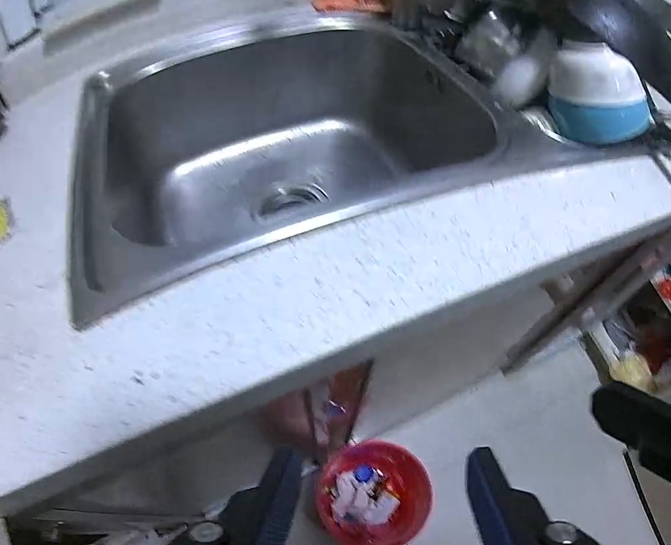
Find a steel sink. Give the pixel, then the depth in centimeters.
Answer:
(281,142), 61.2 centimeters

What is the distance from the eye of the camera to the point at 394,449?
27.41 inches

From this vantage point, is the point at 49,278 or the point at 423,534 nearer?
the point at 49,278

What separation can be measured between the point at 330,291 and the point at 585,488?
1.04 metres

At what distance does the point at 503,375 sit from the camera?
3.290 feet

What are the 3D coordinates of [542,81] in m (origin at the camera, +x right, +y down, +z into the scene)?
(0.239, -0.247, 0.407)

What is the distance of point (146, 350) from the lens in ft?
0.72

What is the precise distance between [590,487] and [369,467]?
0.64 m

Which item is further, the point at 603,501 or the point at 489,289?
the point at 603,501

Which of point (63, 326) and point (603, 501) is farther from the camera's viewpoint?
point (603, 501)

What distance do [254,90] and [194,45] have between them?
0.381 feet

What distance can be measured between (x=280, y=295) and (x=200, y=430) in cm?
9.6

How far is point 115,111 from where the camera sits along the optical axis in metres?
0.42

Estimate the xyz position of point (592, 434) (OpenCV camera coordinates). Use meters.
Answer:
(0.727, 0.436, 0.903)

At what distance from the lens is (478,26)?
445 millimetres

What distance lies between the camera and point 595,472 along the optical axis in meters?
0.84

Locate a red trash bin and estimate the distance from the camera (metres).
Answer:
(376, 503), 0.755 metres

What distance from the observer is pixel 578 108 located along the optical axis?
36.2 centimetres

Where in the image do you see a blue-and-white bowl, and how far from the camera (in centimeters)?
(598, 94), 33.5 centimeters

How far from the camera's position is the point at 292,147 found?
60.7 centimetres
